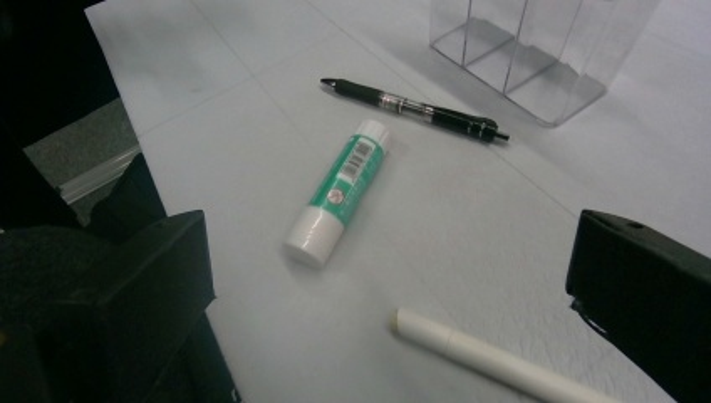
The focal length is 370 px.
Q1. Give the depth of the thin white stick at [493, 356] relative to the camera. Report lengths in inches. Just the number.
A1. 6.4

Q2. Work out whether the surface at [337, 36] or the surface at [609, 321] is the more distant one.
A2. surface at [337, 36]

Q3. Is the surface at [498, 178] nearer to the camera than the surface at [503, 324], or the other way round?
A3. surface at [503, 324]

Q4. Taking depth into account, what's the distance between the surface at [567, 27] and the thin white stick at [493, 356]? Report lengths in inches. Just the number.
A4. 6.7

